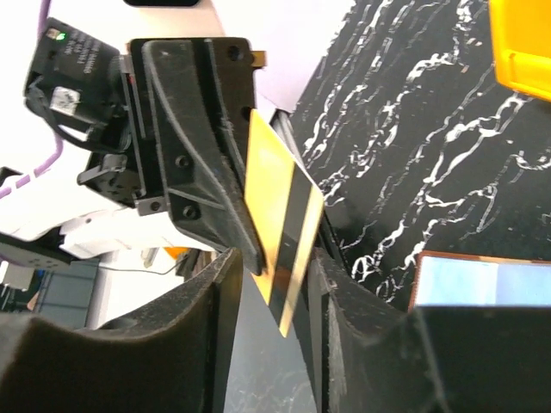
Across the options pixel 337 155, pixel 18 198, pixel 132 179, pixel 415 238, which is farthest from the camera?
pixel 337 155

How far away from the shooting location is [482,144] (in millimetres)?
307

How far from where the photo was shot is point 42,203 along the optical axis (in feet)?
1.279

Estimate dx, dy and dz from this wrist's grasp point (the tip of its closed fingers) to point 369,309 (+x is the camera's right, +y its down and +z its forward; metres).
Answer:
(0.022, 0.003, -0.069)

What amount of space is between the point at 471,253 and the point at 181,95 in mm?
248

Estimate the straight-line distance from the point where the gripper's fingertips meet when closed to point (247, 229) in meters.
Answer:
0.022

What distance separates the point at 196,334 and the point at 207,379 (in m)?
0.018

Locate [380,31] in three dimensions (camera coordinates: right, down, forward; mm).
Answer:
(140, -233, 491)

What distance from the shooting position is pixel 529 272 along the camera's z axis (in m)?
0.233

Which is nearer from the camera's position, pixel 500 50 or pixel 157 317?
pixel 157 317

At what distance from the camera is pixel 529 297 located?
0.751ft

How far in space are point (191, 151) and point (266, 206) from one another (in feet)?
0.175

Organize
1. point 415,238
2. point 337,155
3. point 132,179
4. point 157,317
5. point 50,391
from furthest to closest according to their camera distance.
1. point 337,155
2. point 415,238
3. point 132,179
4. point 157,317
5. point 50,391

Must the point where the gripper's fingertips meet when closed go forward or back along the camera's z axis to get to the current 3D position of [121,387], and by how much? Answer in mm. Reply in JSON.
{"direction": "back", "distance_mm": 97}

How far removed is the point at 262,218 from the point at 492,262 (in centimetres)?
20.1

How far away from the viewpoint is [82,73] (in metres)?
0.238

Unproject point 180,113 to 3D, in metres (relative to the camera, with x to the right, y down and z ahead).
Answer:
(-0.045, -0.045, 0.181)

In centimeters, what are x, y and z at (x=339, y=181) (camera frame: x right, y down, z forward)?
(8.5, -3.3, 49.1)

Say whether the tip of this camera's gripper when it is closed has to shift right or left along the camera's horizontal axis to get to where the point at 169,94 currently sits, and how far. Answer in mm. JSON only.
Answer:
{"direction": "left", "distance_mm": 50}

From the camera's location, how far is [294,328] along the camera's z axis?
0.489 m

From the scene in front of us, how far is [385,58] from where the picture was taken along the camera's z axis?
1.526ft

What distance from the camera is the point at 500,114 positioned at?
0.979 ft

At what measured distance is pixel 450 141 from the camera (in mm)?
338

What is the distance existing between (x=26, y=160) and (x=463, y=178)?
0.804 m

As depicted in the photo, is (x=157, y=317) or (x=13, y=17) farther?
(x=13, y=17)

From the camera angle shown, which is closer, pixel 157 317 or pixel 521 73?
pixel 157 317

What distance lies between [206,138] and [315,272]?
3.84 inches
